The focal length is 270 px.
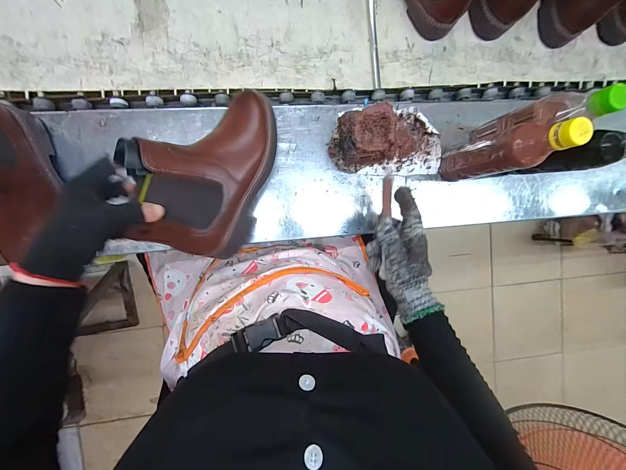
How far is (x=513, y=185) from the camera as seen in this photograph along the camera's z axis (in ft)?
1.718

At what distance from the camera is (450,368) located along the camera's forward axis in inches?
14.45

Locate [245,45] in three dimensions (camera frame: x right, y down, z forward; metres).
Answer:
(-0.119, -0.331, 0.464)

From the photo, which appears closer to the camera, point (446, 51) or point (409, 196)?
point (409, 196)

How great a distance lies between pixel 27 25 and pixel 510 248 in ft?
5.621

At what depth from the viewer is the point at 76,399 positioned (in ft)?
3.519

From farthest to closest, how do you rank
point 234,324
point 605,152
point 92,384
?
point 92,384, point 605,152, point 234,324

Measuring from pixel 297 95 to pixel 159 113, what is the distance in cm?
23.3

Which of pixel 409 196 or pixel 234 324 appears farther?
pixel 409 196

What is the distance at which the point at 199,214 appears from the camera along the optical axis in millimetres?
344

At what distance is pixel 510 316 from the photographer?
52.66 inches

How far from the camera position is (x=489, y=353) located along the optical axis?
4.378 ft

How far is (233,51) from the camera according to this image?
1.516ft

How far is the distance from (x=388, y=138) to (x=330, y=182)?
0.123 m

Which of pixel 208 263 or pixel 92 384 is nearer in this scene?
pixel 208 263

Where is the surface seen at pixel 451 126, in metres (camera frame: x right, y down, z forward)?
(0.257, -0.203, 0.496)

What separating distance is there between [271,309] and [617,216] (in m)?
1.478

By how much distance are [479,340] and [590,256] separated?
2.289 ft

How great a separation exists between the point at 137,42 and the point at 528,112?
0.623 m

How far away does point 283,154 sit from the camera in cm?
46.0

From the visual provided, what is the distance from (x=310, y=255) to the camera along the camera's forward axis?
1.427ft

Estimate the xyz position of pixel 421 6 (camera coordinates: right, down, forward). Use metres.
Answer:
(0.191, -0.402, 0.468)

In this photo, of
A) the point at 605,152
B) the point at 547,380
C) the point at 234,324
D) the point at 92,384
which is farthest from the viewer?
the point at 547,380
